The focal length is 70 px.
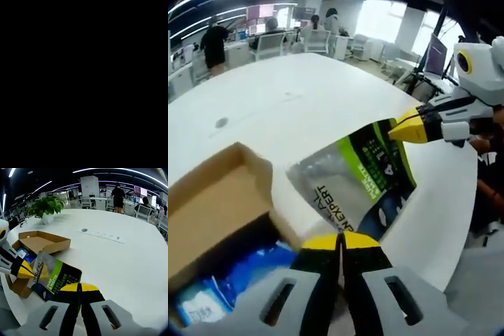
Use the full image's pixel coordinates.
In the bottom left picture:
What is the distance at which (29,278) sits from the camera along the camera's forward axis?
15.6 cm

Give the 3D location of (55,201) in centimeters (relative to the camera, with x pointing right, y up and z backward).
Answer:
(-25.7, 46.5, -52.1)

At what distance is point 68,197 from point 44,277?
646.0cm

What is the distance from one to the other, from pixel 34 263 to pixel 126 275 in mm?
296

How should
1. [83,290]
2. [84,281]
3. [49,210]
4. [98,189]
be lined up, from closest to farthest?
1. [83,290]
2. [84,281]
3. [49,210]
4. [98,189]

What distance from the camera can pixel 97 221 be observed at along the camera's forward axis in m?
0.552

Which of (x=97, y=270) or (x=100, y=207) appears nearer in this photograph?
(x=97, y=270)

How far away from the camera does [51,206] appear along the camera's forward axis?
1.698ft

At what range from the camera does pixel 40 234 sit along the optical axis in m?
0.412

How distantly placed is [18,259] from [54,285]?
11.6 centimetres

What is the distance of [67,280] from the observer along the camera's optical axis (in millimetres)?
145

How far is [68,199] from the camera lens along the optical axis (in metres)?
4.713

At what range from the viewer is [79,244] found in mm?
362

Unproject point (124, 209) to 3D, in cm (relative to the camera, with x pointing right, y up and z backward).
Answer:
(152.5, 154.0, -210.3)

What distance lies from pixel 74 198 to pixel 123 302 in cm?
642.0

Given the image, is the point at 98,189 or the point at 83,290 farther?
the point at 98,189

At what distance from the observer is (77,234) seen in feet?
1.393
